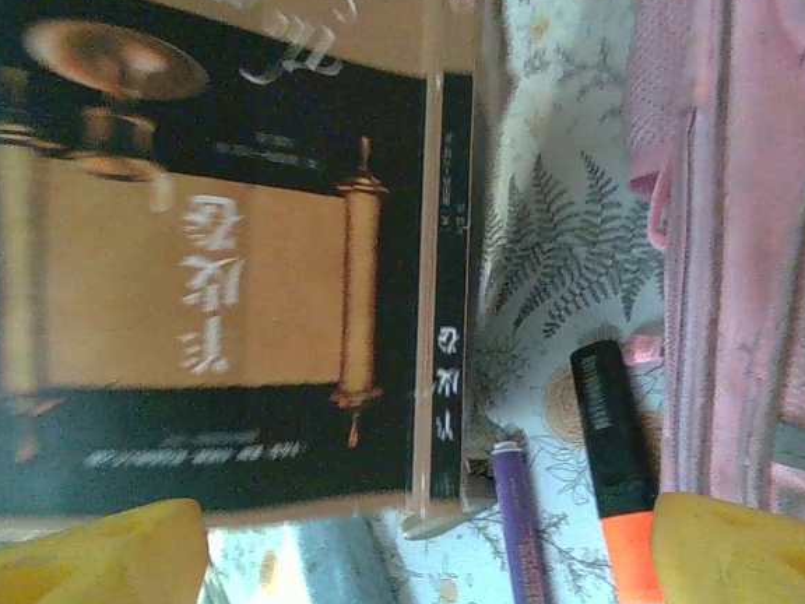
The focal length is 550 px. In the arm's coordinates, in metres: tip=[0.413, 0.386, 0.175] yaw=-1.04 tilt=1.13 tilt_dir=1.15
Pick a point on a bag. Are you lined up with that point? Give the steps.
Bag: pixel (745, 99)
Spot straight below the gripper: (779, 524)
Gap right in the image ≈ 0.044 m, after correcting for the viewing angle (in raw pixels, the point is left of the landing spot)
Gap up in the image ≈ 0.110 m
Image right, in the arm's axes = (cos(yaw), sin(yaw)) = (cos(-1.04), sin(-1.04)) = (0.506, -0.862)
Image up, in the arm's axes = (-sin(yaw), cos(yaw)) = (0.862, 0.506)
Move = gap right × image right + gap up × image up = 0.044 × (0.506, -0.862) + 0.110 × (0.862, 0.506) = (0.117, 0.018) m
New position = tip + move = (0.413, 0.386) + (0.117, 0.018) = (0.530, 0.404) m
Distance to move = √(0.117² + 0.018²) = 0.118 m
Lined up (within 0.02 m)? 0.118 ≥ 0.02, so no
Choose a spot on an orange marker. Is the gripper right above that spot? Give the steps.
Orange marker: pixel (624, 483)
Spot straight below the gripper: (779, 524)
Gap right in the image ≈ -0.047 m
Gap up in the image ≈ 0.017 m
Image right, in the arm's axes = (cos(yaw), sin(yaw)) = (cos(-1.04), sin(-1.04)) = (0.506, -0.862)
Image up, in the arm's axes = (-sin(yaw), cos(yaw)) = (0.862, 0.506)
Move = gap right × image right + gap up × image up = -0.047 × (0.506, -0.862) + 0.017 × (0.862, 0.506) = (-0.009, 0.049) m
New position = tip + move = (0.413, 0.386) + (-0.009, 0.049) = (0.404, 0.435) m
Distance to move = √((-0.009)² + 0.049²) = 0.050 m
Lined up (within 0.02 m)? 0.050 ≥ 0.02, so no
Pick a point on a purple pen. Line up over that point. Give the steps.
Purple pen: pixel (509, 466)
Spot straight below the gripper: (779, 524)
Gap right in the image ≈ -0.109 m
Gap up in the image ≈ 0.030 m
Image right, in the arm's axes = (cos(yaw), sin(yaw)) = (cos(-1.04), sin(-1.04)) = (0.506, -0.862)
Image up, in the arm's axes = (-sin(yaw), cos(yaw)) = (0.862, 0.506)
Move = gap right × image right + gap up × image up = -0.109 × (0.506, -0.862) + 0.030 × (0.862, 0.506) = (-0.029, 0.109) m
New position = tip + move = (0.413, 0.386) + (-0.029, 0.109) = (0.384, 0.495) m
Distance to move = √((-0.029)² + 0.109²) = 0.113 m
Lined up to begin with (within 0.02 m)? 0.113 ≥ 0.02, so no
